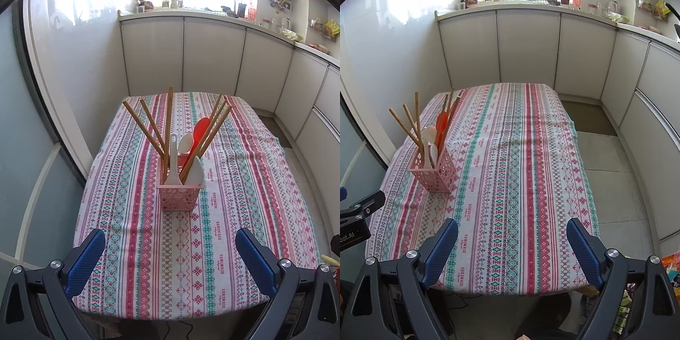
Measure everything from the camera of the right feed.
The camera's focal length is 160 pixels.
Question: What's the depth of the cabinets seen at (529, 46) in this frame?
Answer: 84.5cm or so.

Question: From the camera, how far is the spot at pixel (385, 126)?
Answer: Approximately 52.9cm.

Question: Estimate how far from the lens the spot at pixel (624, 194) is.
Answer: 68.7cm from the camera.

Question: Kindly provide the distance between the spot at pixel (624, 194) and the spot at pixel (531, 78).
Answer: Best guess: 97.9cm.

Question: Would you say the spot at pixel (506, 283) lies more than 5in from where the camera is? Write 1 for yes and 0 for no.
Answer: 1

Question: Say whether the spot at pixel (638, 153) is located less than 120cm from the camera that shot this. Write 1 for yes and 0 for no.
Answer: 1

